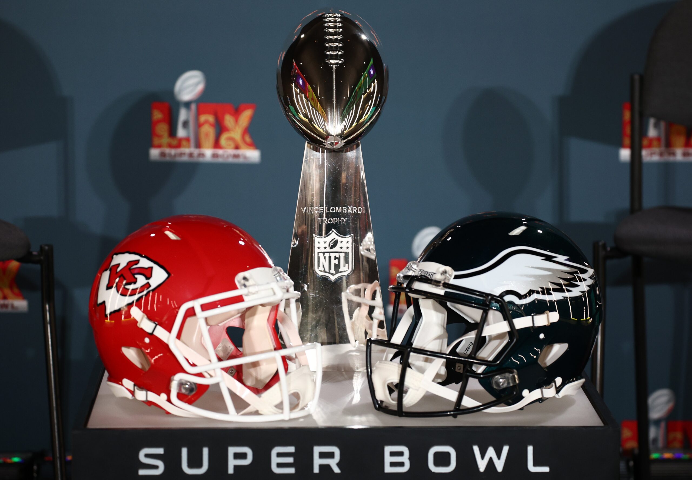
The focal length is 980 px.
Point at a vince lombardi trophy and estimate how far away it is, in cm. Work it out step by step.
Position in the image: (335, 179)
Edges: (329, 10), (340, 367)
Size in the image = sqrt((340 - 329)**2 + (367 - 10)**2) = 357 px
Physical size ~ 58.1 cm
Depth = focal length * physical size / size in the image = 980 * 58.1 / 357 = 159.5 cm
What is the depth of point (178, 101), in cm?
207.2
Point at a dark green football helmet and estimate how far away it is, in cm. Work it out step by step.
Position in the image: (487, 322)
Edges: (373, 398), (582, 255)
Size in the image = sqrt((582 - 373)**2 + (398 - 255)**2) = 253 px
Physical size ~ 36.1 cm
Depth = focal length * physical size / size in the image = 980 * 36.1 / 253 = 139.8 cm
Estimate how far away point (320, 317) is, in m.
1.611
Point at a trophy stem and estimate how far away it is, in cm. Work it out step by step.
Position in the image: (333, 248)
Edges: (331, 151), (338, 350)
Size in the image = sqrt((338 - 331)**2 + (350 - 151)**2) = 199 px
Physical size ~ 32.5 cm
Depth = focal length * physical size / size in the image = 980 * 32.5 / 199 = 160.1 cm
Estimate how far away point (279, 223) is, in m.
2.123
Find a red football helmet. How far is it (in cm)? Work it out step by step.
Position in the image: (197, 321)
Edges: (106, 259), (315, 400)
Size in the image = sqrt((315 - 106)**2 + (400 - 259)**2) = 252 px
Physical size ~ 35.5 cm
Depth = focal length * physical size / size in the image = 980 * 35.5 / 252 = 138.1 cm
